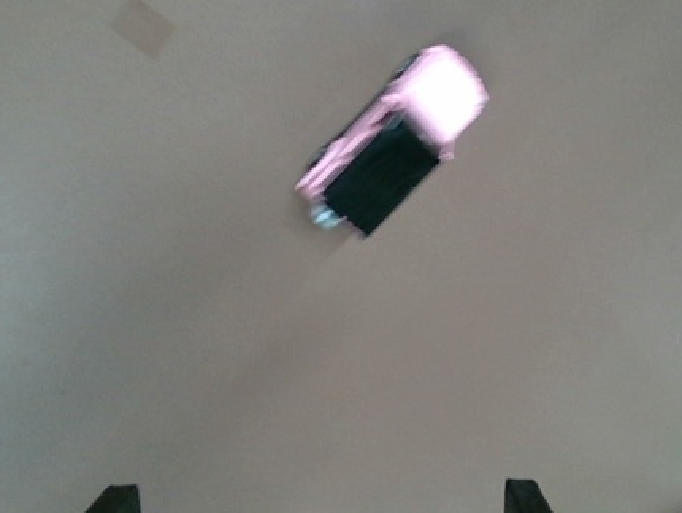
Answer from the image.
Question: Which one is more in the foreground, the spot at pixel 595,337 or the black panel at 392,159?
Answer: The black panel at 392,159

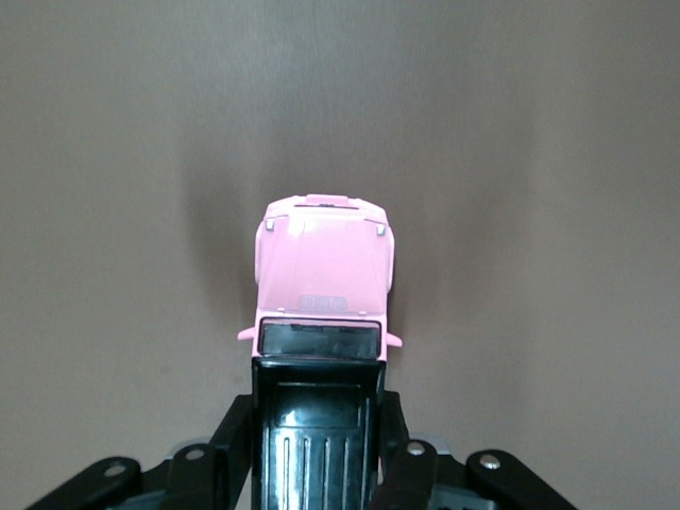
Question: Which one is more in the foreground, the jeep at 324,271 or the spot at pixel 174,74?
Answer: The jeep at 324,271

